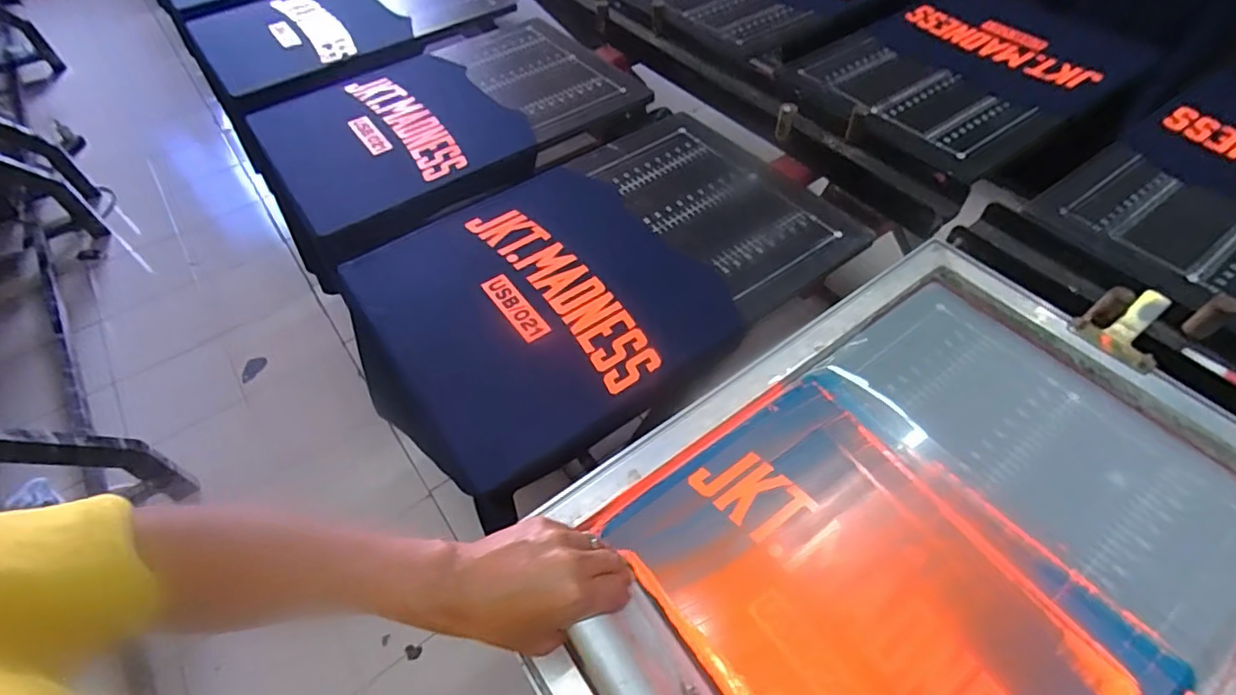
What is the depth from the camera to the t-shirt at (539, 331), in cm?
73.3
